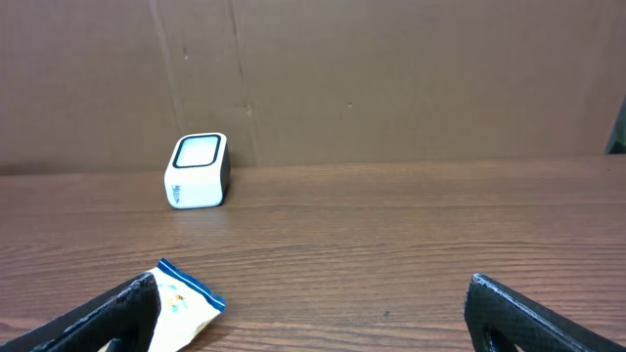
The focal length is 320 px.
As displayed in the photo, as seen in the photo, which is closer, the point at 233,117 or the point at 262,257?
the point at 262,257

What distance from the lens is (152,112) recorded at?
631 mm

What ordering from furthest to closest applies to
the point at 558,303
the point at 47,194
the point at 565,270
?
the point at 47,194 > the point at 565,270 > the point at 558,303

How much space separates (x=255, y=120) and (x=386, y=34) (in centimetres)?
28.3

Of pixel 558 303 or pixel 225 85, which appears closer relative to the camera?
pixel 558 303

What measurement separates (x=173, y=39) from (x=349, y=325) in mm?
548

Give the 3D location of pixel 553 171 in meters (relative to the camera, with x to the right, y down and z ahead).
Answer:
(0.423, -0.005, 0.547)

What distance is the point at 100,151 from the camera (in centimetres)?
67.9

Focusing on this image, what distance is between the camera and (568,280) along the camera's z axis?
0.327 meters

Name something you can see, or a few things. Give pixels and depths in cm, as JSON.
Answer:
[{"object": "cardboard wall", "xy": [391, 78], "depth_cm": 56.5}]

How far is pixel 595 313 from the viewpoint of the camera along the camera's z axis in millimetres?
289

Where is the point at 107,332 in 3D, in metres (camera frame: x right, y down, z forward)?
(-0.047, 0.036, 0.072)

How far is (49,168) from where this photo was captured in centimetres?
71.1

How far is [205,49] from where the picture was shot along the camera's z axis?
570mm

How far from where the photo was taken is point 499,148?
604mm

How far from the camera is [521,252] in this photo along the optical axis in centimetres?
36.8

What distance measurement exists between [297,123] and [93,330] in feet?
1.851

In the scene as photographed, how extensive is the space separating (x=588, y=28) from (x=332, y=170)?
47.6 centimetres
